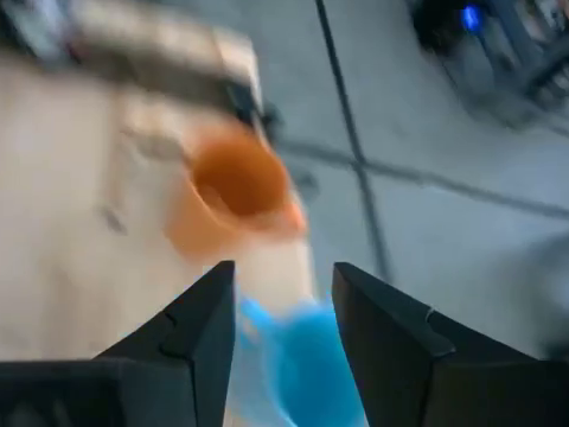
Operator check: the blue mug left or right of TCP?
right
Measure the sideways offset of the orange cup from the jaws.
29 millimeters to the left
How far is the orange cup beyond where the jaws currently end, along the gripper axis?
roughly 223 millimeters
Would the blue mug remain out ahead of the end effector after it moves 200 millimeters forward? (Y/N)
N
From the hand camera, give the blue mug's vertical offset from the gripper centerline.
154 millimeters down
